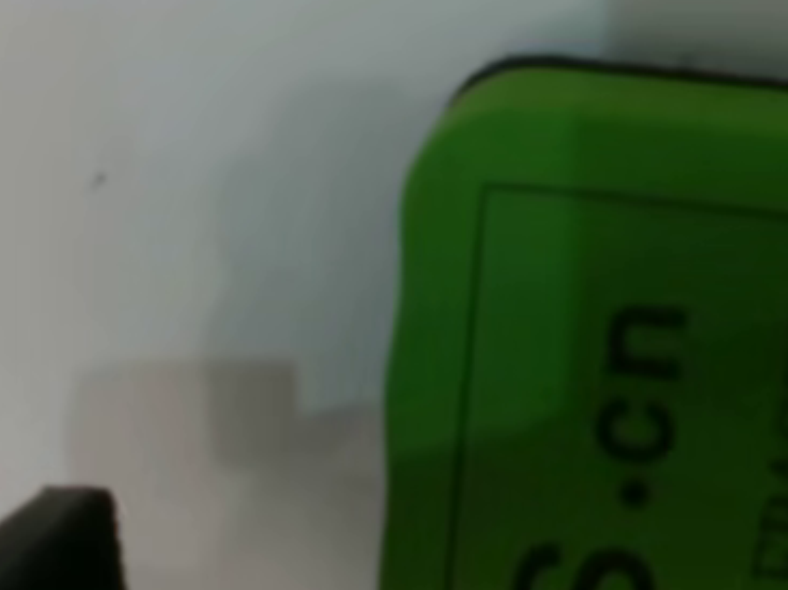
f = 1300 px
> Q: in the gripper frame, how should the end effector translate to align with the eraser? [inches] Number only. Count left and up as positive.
-0.7, +0.3
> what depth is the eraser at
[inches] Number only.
4.7
